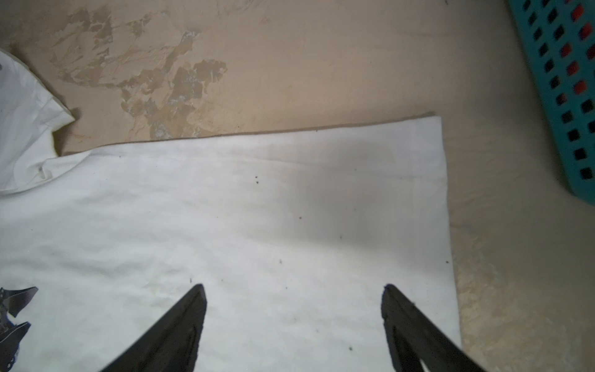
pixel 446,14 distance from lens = 0.166 meters
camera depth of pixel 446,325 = 0.137 meters
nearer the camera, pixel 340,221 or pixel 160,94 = pixel 340,221
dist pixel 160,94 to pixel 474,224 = 0.296 meters
